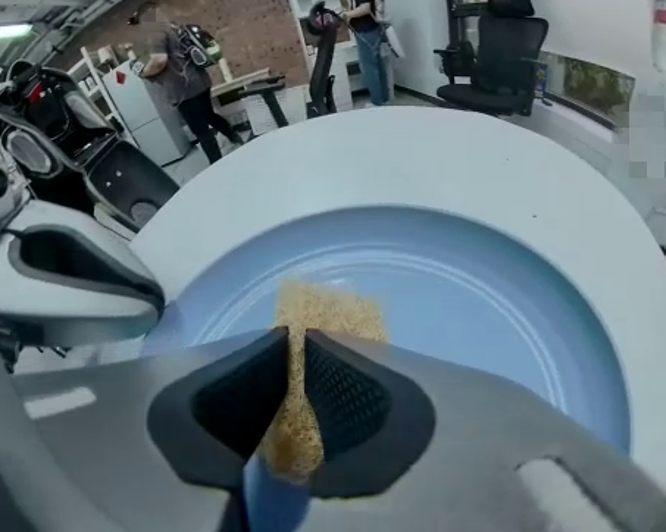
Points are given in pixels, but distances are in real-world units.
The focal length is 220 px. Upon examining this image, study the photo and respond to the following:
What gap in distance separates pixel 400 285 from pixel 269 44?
342.4 cm

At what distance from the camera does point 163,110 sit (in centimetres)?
194.9

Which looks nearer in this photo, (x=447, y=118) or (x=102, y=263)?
(x=102, y=263)

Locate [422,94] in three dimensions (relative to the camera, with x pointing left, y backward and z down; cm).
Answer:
(-115.4, -212.4, -196.8)

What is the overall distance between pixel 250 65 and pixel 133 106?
65.71 inches

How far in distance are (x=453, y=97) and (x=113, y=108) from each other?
3642 mm

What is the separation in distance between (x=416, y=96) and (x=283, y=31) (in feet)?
6.30

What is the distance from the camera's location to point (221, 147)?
89.47 inches

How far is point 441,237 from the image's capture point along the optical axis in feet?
0.43

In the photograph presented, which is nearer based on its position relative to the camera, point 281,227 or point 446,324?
point 446,324

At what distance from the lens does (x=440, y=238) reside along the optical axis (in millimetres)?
131

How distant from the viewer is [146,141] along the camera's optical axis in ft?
6.69

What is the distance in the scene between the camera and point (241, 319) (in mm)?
135

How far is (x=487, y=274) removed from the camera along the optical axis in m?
0.12

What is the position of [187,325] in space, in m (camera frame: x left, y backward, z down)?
(0.088, -0.121, 0.040)

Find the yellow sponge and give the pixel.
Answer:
(330, 312)

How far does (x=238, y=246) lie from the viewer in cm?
14.0

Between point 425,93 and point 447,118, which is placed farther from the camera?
point 425,93
